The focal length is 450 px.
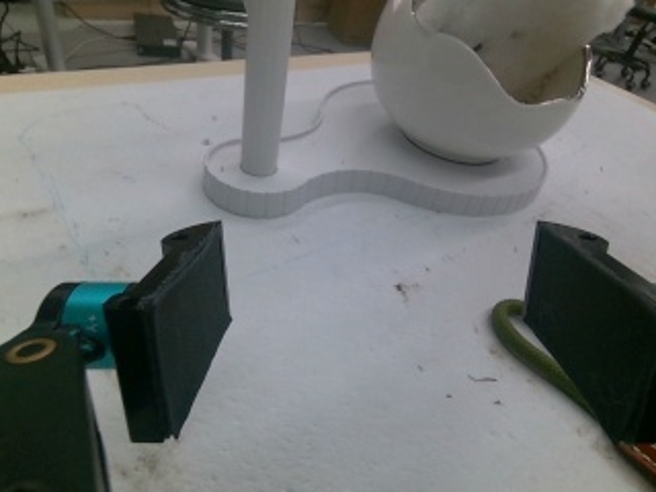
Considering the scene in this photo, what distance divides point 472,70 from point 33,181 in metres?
0.233

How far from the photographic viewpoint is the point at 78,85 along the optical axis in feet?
1.031

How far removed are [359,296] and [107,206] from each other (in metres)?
0.133

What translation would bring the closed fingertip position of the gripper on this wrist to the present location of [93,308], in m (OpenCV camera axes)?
(-0.052, 0.003, -0.038)

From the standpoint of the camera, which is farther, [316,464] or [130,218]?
[130,218]

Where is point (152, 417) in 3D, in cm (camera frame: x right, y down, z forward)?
(-2.8, 2.7, 7.1)

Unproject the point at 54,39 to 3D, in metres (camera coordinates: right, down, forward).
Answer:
(-0.922, -0.695, 1.512)

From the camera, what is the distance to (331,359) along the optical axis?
0.179 m

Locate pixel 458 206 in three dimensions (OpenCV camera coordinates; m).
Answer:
(0.079, -0.024, 0.269)

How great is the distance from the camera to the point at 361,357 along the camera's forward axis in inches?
7.17

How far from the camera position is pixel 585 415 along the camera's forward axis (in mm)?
179

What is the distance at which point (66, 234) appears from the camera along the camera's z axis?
0.674 feet

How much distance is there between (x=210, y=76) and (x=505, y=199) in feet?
0.814

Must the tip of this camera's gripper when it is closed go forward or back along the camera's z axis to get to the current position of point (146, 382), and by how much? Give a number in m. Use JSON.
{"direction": "back", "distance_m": 0.043}

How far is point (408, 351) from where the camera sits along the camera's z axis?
189 mm

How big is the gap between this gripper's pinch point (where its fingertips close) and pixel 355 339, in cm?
8.2

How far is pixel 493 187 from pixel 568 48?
0.323 feet

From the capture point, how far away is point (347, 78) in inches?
16.19

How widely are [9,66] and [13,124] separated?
5.787ft

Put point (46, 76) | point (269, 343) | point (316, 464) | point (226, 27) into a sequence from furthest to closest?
point (226, 27) > point (46, 76) > point (269, 343) > point (316, 464)

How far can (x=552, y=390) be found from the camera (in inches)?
7.29

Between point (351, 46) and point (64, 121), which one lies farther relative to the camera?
point (351, 46)

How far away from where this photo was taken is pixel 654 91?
314.2 centimetres

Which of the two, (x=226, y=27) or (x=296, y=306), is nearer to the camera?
(x=296, y=306)

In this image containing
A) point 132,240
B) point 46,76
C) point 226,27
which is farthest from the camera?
point 226,27

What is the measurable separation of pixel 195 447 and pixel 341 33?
2.870 meters

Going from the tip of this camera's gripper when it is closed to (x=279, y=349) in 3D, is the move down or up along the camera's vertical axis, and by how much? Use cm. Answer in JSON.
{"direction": "down", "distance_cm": 3.4}
